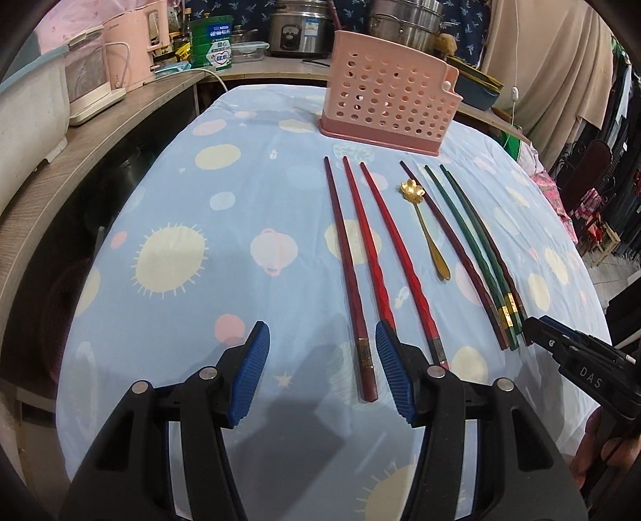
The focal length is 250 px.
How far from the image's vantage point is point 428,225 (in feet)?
0.721

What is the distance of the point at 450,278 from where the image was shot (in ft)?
0.608

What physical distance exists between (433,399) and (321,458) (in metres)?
0.081

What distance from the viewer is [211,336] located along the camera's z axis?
135mm

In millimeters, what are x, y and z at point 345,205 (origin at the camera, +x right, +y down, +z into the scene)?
(21, -49, 218)

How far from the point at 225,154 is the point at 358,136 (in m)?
0.172

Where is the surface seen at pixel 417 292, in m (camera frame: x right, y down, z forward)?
(0.070, 0.024, 0.170)

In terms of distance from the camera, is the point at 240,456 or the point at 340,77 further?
the point at 340,77

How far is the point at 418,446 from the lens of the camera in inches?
4.25

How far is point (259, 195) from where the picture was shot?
0.690 feet

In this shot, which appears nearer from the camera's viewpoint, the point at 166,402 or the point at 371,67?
the point at 166,402

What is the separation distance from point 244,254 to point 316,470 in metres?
0.149

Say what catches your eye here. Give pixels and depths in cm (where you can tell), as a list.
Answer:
- wooden counter [80, 160]
- bench [224, 240]: 17.7 cm

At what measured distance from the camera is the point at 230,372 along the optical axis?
0.255 feet

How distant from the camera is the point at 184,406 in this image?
57 millimetres

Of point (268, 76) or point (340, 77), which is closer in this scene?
point (340, 77)

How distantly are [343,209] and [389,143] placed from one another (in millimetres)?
161

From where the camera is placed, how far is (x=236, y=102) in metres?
0.347
